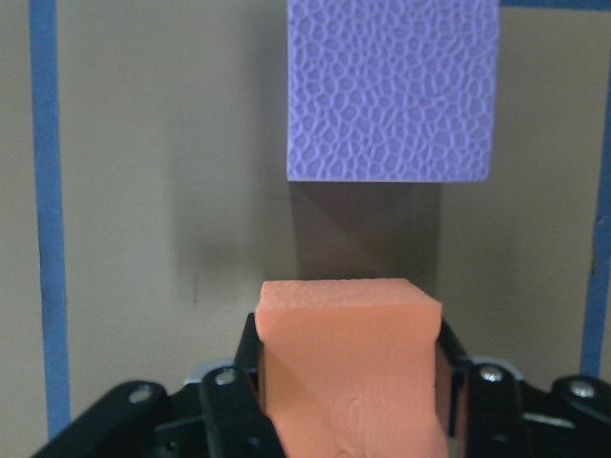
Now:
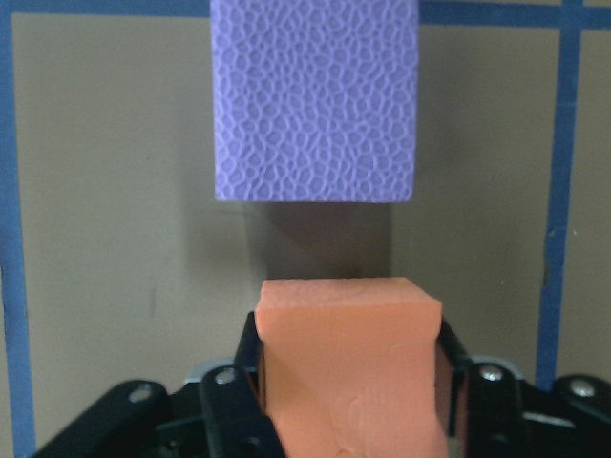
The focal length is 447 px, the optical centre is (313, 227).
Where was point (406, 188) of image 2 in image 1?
[482, 167]
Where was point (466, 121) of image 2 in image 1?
[517, 106]
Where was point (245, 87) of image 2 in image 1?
[322, 59]
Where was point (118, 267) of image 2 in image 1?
[161, 252]
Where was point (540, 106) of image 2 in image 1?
[592, 91]
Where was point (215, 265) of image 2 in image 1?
[260, 251]
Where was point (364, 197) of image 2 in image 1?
[439, 176]
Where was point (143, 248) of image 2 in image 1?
[187, 233]
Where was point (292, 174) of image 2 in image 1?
[367, 151]
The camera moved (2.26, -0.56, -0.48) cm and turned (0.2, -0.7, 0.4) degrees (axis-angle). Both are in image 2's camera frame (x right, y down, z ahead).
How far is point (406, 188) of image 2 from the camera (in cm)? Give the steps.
In image 1: (482, 167)
Lens distortion: small
With the camera's turn undone = (482, 167) rotated by (-0.2, 0.7, -0.4) degrees = (488, 167)
Parallax in x = 488 - 406 = 82 px
Pixels from centre = 488 - 313 = 175 px
Depth = (focal length * move right - pixels from centre * move ahead) / parallax = (447 * 2.26 - 175 * (-0.48)) / 82 = (1010.22 - (-84)) / 82 = 1094.22 / 82 = 13.3 cm
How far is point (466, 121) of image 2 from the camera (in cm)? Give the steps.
In image 1: (517, 106)
Lens distortion: small
With the camera's turn undone = (517, 106) rotated by (-0.2, 0.7, -0.4) degrees = (523, 106)
Parallax in x = 523 - 466 = 57 px
Pixels from centre = 523 - 313 = 210 px
Depth = (focal length * move right - pixels from centre * move ahead) / parallax = (447 * 2.26 - 210 * (-0.48)) / 57 = (1010.22 - (-100.8)) / 57 = 1111.02 / 57 = 19.5 cm
